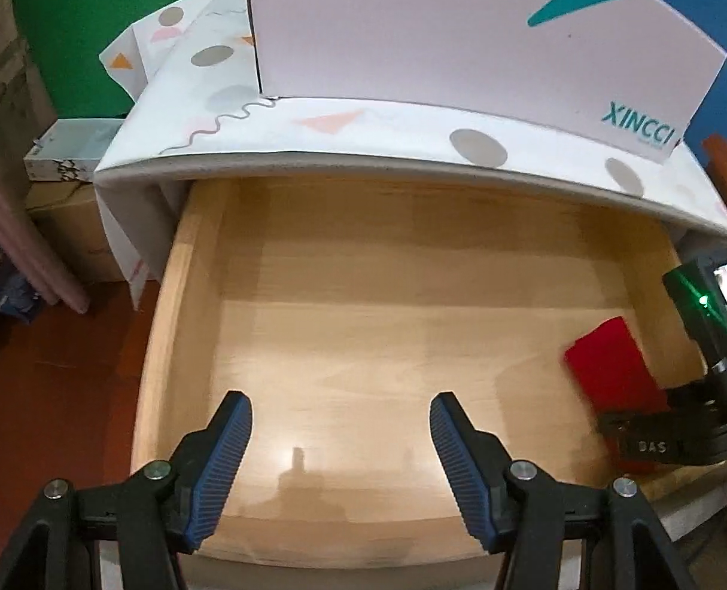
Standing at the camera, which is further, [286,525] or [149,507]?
[286,525]

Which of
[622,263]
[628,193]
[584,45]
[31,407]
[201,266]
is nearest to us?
[584,45]

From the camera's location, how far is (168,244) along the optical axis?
0.761 ft

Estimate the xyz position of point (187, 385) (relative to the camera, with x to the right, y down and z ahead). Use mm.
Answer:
(-109, 57, 205)

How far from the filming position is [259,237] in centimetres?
31.0

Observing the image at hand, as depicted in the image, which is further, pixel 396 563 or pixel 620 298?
pixel 620 298

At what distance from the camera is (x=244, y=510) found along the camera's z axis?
0.21 meters

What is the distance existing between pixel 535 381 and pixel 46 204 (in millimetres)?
706

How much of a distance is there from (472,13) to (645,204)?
0.523 ft

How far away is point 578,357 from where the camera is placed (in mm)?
267

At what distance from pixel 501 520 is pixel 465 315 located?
0.779ft

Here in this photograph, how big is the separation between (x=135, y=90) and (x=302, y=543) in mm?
511

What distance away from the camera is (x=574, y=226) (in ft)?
1.17

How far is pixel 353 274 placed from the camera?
0.994 ft

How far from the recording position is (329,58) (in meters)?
0.17

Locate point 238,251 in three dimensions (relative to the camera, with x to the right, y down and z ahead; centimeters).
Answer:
(-10.7, -3.7, 30.1)

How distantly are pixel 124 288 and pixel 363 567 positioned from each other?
0.70 meters

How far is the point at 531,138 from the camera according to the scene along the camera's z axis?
19.0cm

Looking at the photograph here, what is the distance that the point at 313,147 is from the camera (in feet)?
0.54

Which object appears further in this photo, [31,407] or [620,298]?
[31,407]

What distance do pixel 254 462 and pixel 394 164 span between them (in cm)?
20.7

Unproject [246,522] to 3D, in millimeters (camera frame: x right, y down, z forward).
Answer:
(-70, 142, 188)

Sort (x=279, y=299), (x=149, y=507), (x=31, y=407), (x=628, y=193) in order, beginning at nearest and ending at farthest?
(x=149, y=507)
(x=628, y=193)
(x=279, y=299)
(x=31, y=407)
